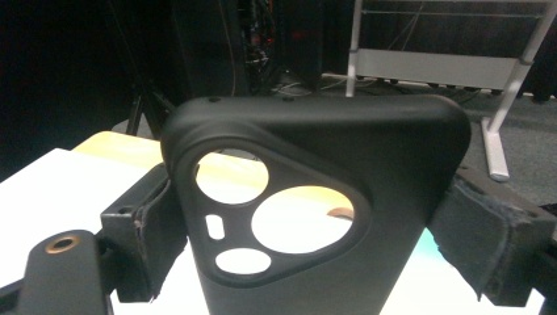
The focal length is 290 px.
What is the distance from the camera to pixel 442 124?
0.07m

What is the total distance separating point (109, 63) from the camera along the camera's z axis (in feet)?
4.41

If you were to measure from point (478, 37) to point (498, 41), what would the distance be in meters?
0.10

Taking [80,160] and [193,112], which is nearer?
[193,112]

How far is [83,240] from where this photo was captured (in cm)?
6.5

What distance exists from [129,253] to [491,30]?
1.96 metres

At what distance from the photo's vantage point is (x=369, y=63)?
5.004 ft

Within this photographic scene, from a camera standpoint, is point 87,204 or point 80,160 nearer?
point 87,204

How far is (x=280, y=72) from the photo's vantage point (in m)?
2.14

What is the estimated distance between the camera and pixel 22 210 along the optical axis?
42.2cm

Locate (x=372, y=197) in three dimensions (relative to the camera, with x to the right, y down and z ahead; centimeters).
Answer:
(2.6, 1.1, 7.8)

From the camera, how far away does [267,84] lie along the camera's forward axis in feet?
6.43

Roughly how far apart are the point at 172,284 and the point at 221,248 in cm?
27.6

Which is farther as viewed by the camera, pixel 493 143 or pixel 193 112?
pixel 493 143

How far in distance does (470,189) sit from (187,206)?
0.252ft

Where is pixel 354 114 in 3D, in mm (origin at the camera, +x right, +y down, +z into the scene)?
(18, -10, 69)

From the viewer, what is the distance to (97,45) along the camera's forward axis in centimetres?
127.2
